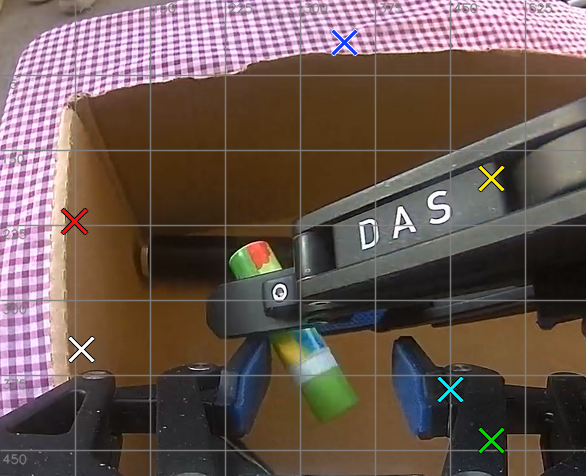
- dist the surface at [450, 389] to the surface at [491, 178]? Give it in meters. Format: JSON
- {"result_m": 0.047}
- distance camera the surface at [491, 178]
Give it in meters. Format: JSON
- {"result_m": 0.073}
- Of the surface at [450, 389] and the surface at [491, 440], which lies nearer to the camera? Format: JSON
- {"result": "surface at [491, 440]"}
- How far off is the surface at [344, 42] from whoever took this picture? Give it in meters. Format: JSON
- {"result_m": 0.335}
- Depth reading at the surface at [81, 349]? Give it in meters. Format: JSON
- {"result_m": 0.128}
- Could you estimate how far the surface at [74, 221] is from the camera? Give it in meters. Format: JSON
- {"result_m": 0.142}
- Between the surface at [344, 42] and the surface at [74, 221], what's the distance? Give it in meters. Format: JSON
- {"result_m": 0.262}
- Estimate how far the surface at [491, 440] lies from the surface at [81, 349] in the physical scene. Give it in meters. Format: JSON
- {"result_m": 0.111}
